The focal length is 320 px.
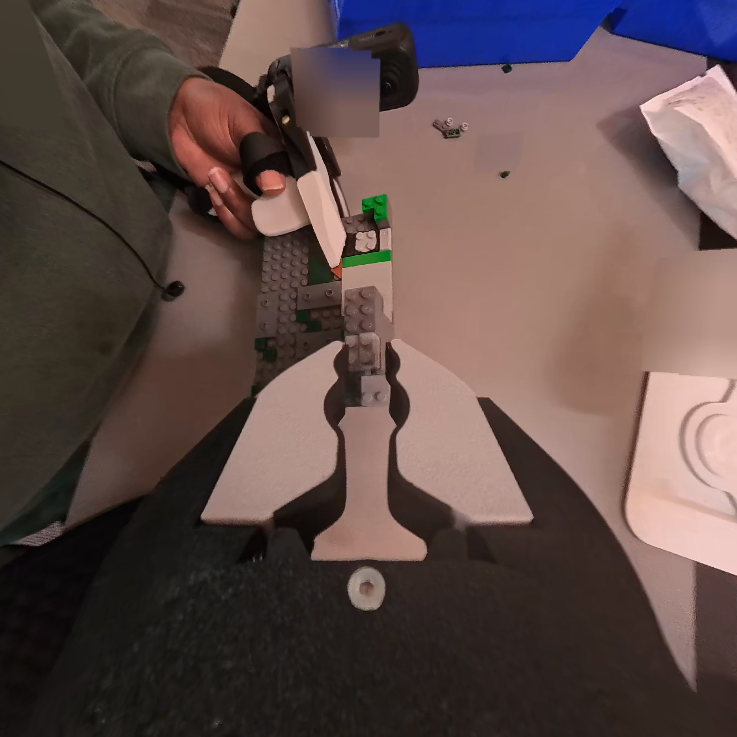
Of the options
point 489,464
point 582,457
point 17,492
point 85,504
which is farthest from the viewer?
point 582,457

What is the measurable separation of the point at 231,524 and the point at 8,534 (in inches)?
14.35

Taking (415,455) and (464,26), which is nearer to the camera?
(415,455)

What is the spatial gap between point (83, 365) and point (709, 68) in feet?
2.47

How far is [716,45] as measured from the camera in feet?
1.26

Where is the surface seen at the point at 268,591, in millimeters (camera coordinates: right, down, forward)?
(-15, 35, 49)

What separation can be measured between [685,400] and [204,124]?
0.49 meters

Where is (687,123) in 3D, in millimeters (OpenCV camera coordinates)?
(317, -243, 316)

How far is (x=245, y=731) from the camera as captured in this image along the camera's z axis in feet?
0.12

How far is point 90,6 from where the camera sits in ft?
0.78

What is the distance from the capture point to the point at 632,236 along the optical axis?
0.35 meters

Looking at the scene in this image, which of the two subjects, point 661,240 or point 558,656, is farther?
point 661,240

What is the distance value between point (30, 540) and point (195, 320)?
0.26 m

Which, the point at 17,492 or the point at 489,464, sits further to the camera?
the point at 17,492

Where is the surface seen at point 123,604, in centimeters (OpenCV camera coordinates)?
(-3.9, 3.8, 5.1)

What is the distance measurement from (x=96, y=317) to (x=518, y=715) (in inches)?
11.53

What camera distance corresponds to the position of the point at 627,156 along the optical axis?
0.37 meters

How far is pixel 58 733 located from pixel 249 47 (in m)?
0.51

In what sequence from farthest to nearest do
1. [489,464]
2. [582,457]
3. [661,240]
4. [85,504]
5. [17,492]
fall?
[661,240] → [582,457] → [85,504] → [17,492] → [489,464]

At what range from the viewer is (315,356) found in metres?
0.12

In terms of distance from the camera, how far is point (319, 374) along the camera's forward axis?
10.5 cm

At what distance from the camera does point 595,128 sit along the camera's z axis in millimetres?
370

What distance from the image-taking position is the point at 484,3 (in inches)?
11.76
